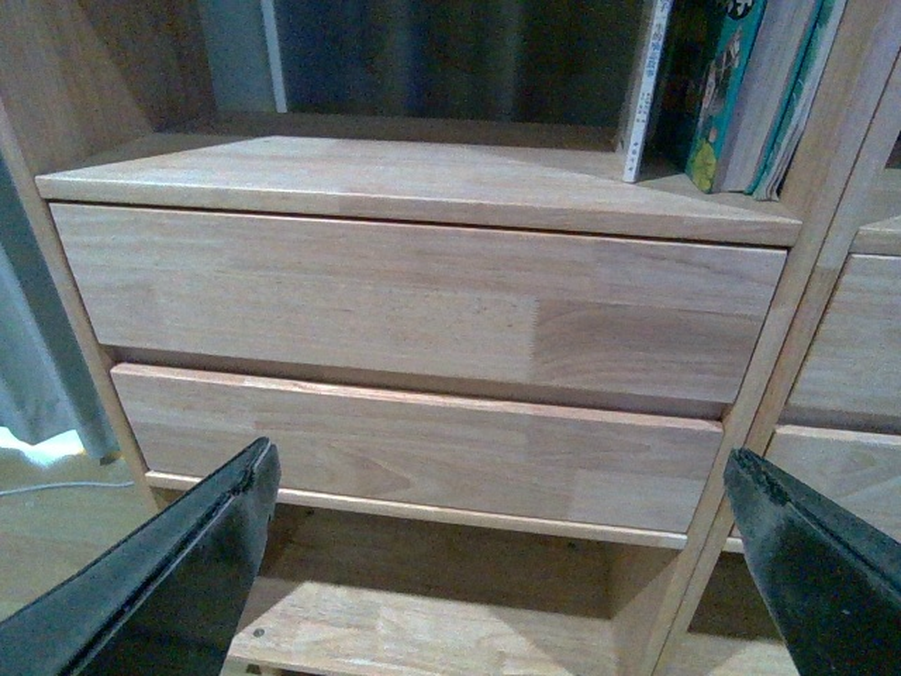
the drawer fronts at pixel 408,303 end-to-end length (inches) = 21.3
